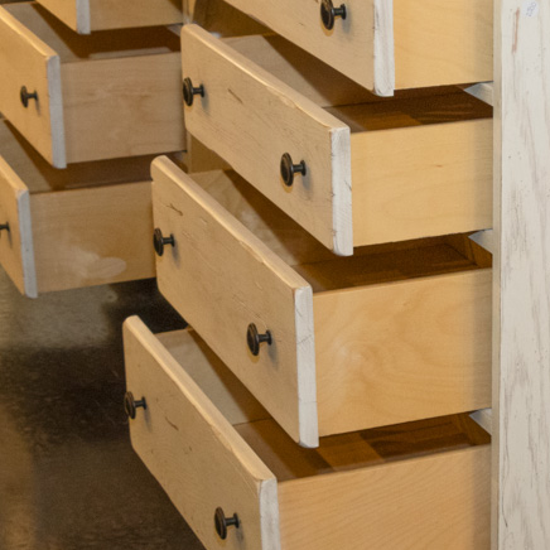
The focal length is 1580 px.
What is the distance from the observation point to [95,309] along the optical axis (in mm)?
2600

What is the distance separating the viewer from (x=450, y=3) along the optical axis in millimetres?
1324

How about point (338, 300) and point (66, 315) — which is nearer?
point (338, 300)

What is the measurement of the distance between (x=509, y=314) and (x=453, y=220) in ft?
0.33

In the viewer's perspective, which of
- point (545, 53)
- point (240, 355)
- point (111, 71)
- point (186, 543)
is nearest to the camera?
point (545, 53)

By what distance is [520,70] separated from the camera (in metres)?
1.33

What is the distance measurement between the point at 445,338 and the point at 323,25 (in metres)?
0.30

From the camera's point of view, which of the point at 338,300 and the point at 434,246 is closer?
the point at 338,300

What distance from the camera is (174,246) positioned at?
178cm

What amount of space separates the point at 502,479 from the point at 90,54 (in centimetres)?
129

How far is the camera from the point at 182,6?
235 cm

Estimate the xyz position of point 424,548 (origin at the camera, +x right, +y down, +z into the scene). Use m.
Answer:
(0.14, 0.25, 1.48)

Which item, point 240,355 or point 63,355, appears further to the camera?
point 63,355

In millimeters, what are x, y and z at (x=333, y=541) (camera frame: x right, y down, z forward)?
(55, 244, 1469)

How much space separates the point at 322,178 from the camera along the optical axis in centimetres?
138

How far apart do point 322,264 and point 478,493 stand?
1.12ft

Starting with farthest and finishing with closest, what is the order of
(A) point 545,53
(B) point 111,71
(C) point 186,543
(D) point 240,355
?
1. (B) point 111,71
2. (C) point 186,543
3. (D) point 240,355
4. (A) point 545,53

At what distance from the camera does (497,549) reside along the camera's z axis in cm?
147

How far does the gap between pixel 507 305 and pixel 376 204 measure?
15cm

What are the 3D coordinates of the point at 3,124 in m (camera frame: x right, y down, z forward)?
(-0.45, -0.25, 2.63)

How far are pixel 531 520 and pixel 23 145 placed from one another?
1375mm

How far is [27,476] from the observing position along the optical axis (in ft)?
6.76

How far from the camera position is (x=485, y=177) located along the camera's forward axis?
1382 millimetres
